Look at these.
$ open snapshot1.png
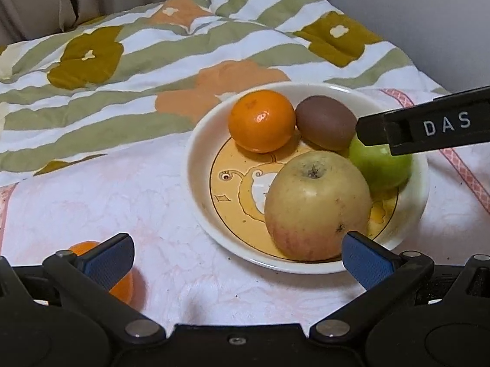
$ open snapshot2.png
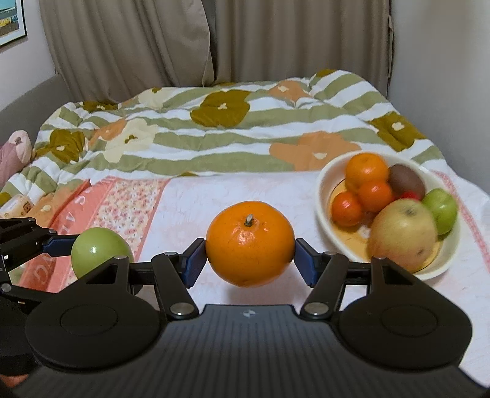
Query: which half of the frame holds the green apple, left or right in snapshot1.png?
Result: right
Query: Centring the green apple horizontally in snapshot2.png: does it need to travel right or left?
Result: right
